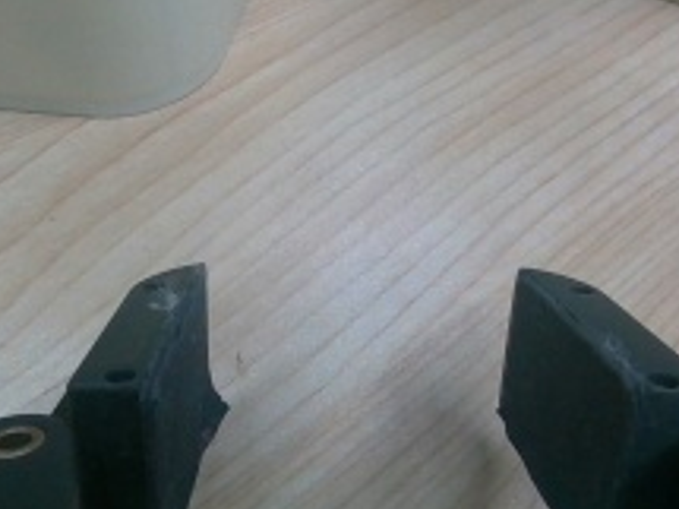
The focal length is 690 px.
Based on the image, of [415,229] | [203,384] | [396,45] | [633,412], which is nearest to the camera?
[633,412]

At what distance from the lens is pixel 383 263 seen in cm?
13.2

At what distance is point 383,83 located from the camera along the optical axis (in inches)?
6.39

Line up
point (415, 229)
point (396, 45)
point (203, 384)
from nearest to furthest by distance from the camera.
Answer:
point (203, 384) → point (415, 229) → point (396, 45)

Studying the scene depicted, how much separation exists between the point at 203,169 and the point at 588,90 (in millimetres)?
91

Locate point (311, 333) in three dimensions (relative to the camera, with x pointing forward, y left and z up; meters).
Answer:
(0.122, 0.005, -0.014)

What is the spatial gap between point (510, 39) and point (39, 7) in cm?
10.9

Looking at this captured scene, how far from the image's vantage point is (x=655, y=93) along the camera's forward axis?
16.6 centimetres

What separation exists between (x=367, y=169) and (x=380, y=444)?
0.197ft

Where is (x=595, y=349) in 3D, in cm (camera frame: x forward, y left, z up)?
(7.7, -2.8, -1.1)

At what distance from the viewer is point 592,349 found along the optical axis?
7.7cm

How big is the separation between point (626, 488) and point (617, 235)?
78mm

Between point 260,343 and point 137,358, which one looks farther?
point 260,343

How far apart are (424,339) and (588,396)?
47 millimetres

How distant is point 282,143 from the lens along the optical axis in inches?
5.86

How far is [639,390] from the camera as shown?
0.07m

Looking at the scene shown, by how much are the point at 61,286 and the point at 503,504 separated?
3.38 inches

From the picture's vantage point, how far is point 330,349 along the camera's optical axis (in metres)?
0.12

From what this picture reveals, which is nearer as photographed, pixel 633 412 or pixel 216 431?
pixel 633 412

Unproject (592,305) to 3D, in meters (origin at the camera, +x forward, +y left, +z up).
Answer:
(0.086, -0.031, -0.006)

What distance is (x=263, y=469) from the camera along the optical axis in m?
0.11

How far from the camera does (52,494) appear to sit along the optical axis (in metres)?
0.06

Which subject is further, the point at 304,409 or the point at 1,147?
the point at 1,147
